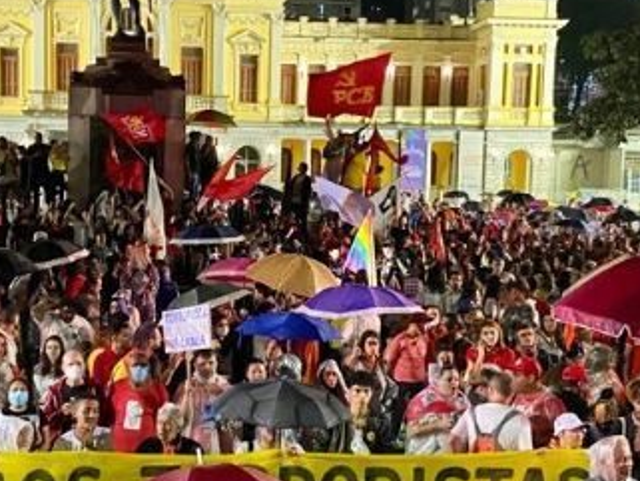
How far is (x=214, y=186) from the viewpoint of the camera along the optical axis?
806 inches

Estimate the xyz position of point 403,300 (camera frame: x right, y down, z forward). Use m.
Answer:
(0.65, 0.47, 10.02)

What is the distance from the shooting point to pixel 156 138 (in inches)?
895

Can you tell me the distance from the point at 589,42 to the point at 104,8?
3897 centimetres

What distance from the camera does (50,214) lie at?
828 inches

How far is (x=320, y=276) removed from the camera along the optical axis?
1103cm

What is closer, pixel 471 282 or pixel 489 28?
pixel 471 282

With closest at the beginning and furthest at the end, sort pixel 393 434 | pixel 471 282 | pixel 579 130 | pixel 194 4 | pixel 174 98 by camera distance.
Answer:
pixel 393 434, pixel 471 282, pixel 174 98, pixel 579 130, pixel 194 4

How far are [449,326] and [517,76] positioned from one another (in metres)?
58.7

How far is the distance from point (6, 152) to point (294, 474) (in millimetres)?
17650

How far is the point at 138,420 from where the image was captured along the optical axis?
8.51 m

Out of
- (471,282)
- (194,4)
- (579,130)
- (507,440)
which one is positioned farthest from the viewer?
(194,4)

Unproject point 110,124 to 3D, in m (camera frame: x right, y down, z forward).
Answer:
(-3.63, -2.00, 22.20)

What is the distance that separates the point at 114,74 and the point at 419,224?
6.30 m

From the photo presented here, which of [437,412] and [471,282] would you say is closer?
[437,412]

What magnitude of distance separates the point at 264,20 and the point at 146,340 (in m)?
59.3

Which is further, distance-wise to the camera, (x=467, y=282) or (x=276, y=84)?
(x=276, y=84)

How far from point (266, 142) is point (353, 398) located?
5966 centimetres

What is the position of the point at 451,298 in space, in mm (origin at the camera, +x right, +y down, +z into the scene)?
(1591, 706, 15749)

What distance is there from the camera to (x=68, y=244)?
14.5m

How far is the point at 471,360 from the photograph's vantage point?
991 centimetres

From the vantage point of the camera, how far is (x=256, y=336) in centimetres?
1090

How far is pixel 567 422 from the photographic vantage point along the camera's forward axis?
7.71 metres
